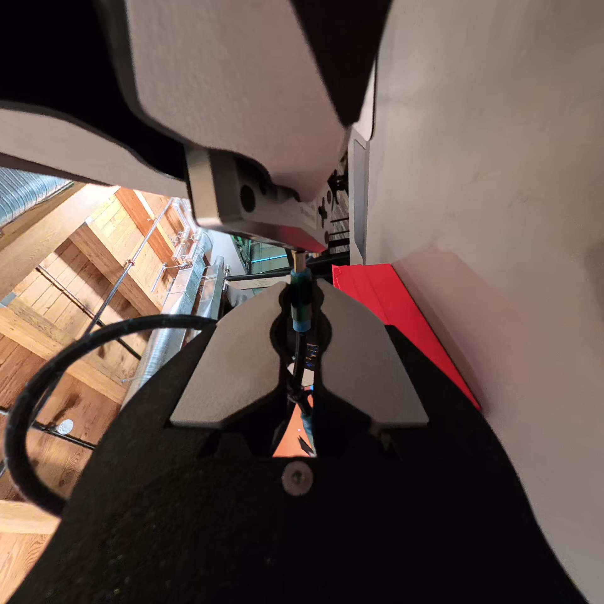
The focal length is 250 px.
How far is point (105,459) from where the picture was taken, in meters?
0.06 meters.
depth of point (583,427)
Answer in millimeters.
155 millimeters.
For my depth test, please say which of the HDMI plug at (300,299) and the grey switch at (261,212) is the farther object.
The HDMI plug.
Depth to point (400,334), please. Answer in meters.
0.09 meters.
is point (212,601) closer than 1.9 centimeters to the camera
No.
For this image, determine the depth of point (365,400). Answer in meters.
0.07 meters.
